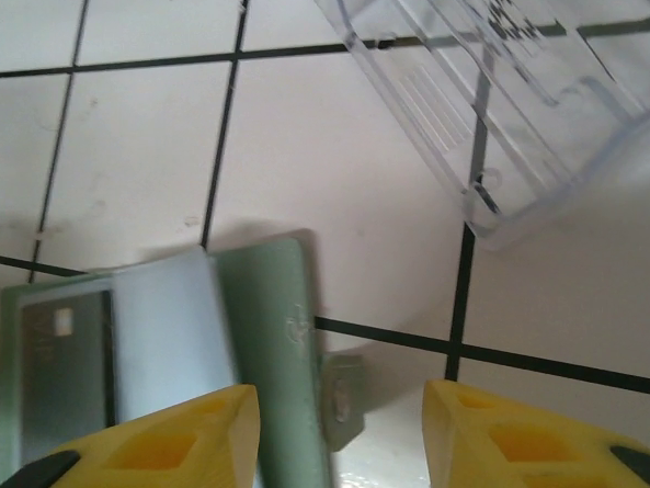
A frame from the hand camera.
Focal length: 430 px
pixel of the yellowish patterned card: No yellowish patterned card visible.
